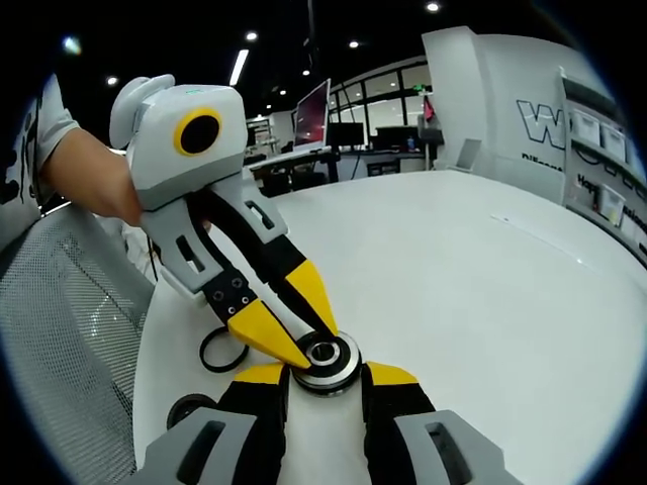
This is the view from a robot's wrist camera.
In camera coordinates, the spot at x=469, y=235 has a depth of 26.2 centimetres.
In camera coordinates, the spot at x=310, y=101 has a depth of 63.6 centimetres.
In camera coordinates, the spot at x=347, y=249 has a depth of 26.2 centimetres.
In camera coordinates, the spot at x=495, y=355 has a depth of 10.5 centimetres.
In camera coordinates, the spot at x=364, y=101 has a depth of 354.0 centimetres.
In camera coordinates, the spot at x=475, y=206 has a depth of 37.6 centimetres.
